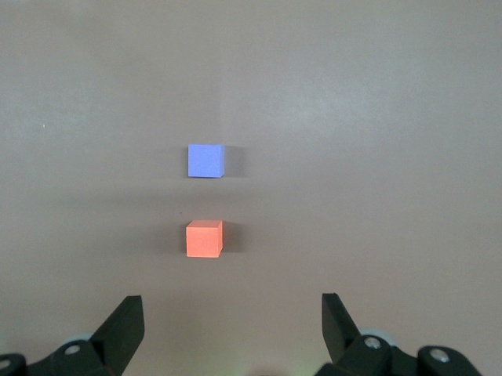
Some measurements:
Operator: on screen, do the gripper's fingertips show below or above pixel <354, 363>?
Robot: above
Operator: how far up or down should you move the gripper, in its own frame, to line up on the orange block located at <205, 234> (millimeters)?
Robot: 76 millimeters down
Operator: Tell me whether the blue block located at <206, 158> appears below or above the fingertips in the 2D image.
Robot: above
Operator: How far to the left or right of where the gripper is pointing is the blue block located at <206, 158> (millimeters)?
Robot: 71 millimeters left
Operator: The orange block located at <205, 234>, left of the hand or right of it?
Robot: left
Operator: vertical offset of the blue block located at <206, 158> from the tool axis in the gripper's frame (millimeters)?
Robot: 70 millimeters up
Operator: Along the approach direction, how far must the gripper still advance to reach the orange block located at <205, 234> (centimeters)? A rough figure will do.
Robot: 41 centimeters
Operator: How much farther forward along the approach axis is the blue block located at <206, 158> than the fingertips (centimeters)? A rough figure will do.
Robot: 41 centimeters
